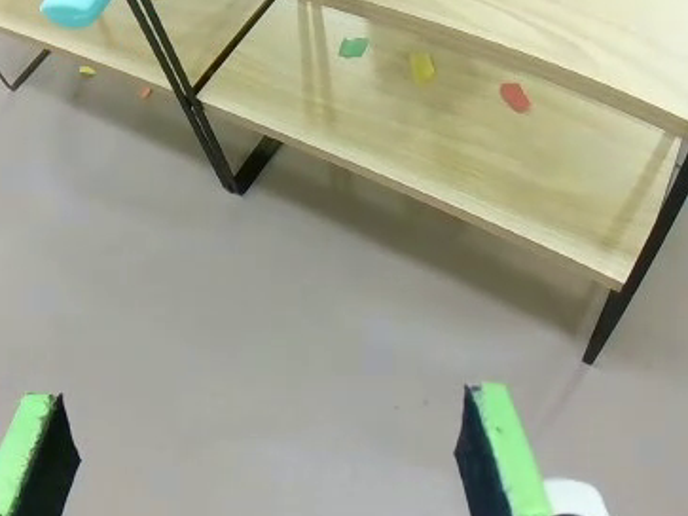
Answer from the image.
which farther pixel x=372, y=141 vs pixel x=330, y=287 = Pixel x=330, y=287
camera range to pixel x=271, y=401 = 25 inches
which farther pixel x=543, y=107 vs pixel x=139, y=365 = Pixel x=139, y=365
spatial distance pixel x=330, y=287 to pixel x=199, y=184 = 8 inches
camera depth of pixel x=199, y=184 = 29 inches
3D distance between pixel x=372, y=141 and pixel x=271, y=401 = 10 inches
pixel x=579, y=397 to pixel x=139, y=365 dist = 17 inches
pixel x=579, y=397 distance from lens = 23 inches
